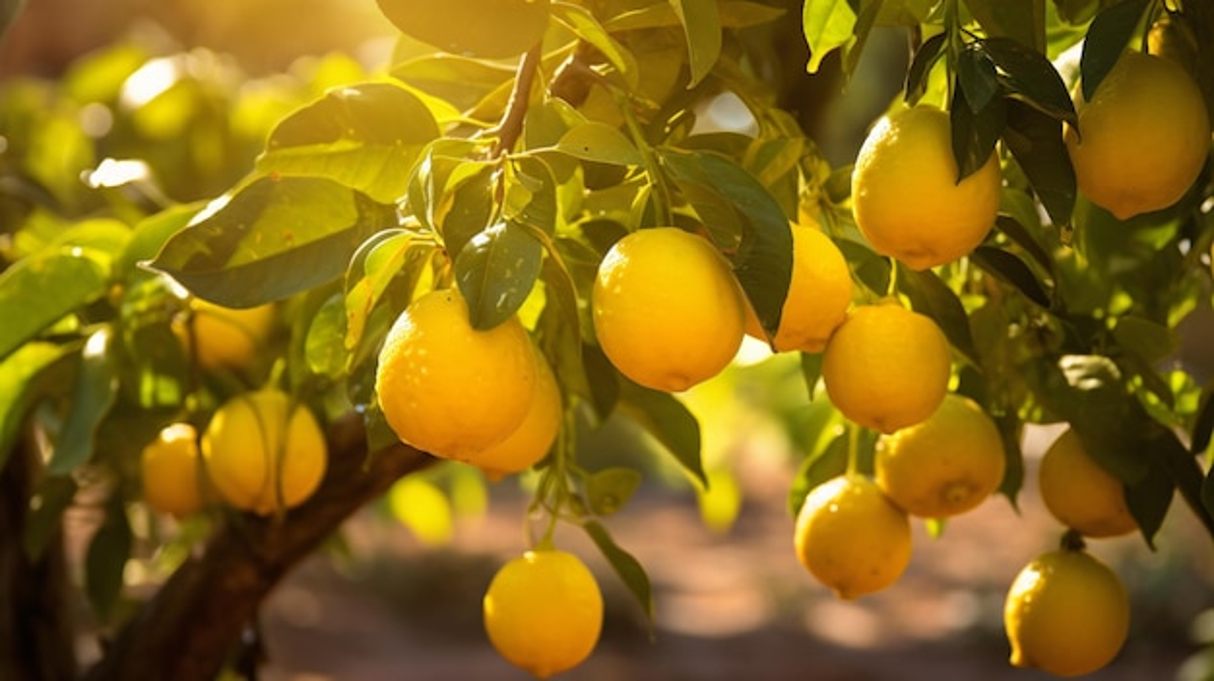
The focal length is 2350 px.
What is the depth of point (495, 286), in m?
0.956
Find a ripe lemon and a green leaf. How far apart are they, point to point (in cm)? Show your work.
Ripe lemon: pixel (1139, 136), depth: about 102.8 cm
Green leaf: pixel (272, 241), depth: about 109.9 cm
Gap in the image plane: about 39.2 cm
Depth gap = 109.9 - 102.8 = 7.1 cm
Distance = sqrt(gap in the image plane^2 + depth gap^2) = sqrt(39.2^2 + 7.1^2) = 39.8 cm
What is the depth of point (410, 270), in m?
1.044
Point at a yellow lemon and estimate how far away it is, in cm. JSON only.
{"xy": [454, 377], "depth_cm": 97.9}
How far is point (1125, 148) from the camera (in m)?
1.034
